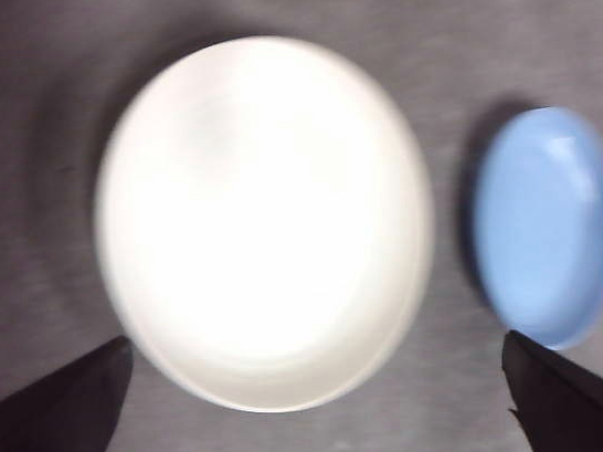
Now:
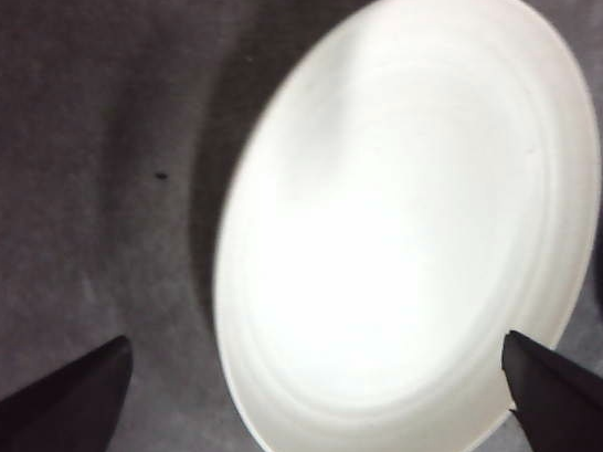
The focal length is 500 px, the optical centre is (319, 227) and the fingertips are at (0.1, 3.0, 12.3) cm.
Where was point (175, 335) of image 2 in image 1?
[82, 283]
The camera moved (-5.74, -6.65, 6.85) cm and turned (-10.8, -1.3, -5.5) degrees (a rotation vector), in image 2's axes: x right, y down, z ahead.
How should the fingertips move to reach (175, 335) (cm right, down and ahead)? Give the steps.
In image 1: (82, 283)
Lens distortion: small
Corrected for the turn = (82, 283) rotated by (10.8, 1.3, 5.5) degrees = (96, 166)
Shift in y = 166 − 335 = -169 px
Pixels from centre = 166 − 227 = -61 px
Depth = (focal length × move down − pixels from centre × move ahead) / shift = (500 × (-6.65) − (-61) × 6.85) / (-169) = (-3325 − (-417.85)) / (-169) = -2907.15 / (-169) = 17.2 cm
Right of the camera = (x − centre x) × depth / focal length = (175 − 319) × 17.2 / 500 = -5.0 cm
Down from the camera = (y − centre y) × depth / focal length = (335 − 227) × 17.2 / 500 = 3.7 cm
From the fingertips = (right, down, depth) − fingertips = (-5.0, 3.7, 17.2) − (0.1, 3.0, 12.3) = (-5.1, 0.7, 4.9) cm
Is that point where the fingertips would close? no
